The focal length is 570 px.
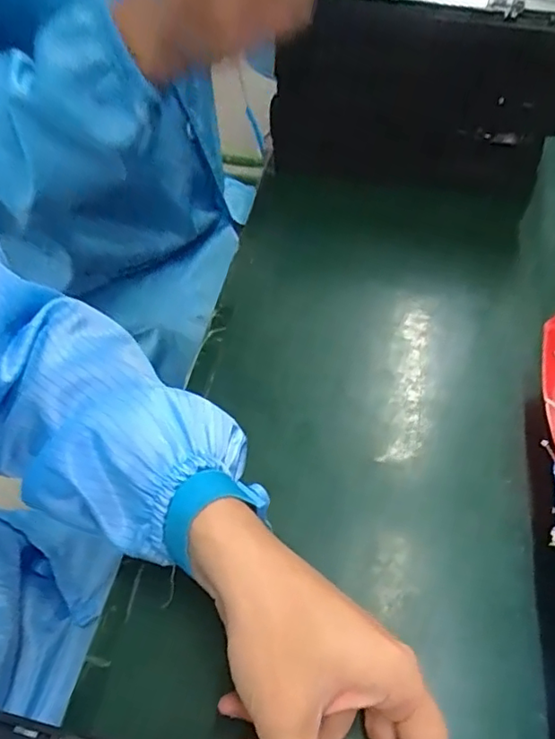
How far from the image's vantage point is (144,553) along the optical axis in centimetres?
28.9

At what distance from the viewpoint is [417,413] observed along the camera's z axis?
15.61 inches

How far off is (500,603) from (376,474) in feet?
0.371

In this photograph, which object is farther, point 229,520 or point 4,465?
point 4,465

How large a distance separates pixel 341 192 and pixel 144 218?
0.725 ft

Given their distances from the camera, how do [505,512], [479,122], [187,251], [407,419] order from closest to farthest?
[505,512]
[407,419]
[479,122]
[187,251]

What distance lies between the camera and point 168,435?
11.13 inches

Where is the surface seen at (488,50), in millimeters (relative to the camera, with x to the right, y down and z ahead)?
(166, -232, 501)

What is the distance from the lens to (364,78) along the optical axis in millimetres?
547

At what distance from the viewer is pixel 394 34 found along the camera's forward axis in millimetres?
526

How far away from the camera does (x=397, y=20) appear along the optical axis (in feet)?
1.719

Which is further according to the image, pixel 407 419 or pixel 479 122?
pixel 479 122

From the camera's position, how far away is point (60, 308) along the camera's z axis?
0.361 m

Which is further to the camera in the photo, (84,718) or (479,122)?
(479,122)

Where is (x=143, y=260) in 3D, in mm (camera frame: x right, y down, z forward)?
(-153, -110, 725)

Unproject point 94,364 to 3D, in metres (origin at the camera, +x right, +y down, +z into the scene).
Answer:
(-0.100, 0.004, 0.329)

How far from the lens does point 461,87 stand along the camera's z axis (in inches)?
20.58

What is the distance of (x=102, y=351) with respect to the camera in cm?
34.7

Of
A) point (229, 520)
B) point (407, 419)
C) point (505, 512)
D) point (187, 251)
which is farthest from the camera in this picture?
point (187, 251)

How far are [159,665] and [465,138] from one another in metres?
0.494

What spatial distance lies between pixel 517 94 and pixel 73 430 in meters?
0.438

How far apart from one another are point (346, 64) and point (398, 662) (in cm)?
49.3

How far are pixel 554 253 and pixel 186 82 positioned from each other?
443 mm
